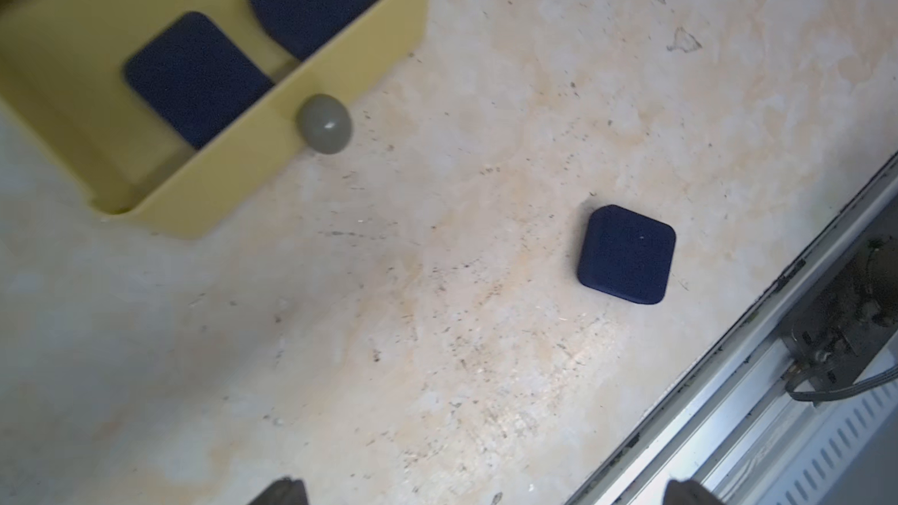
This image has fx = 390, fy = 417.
1. Edge to edge, how wide is the grey knob?
Maybe 3 centimeters.
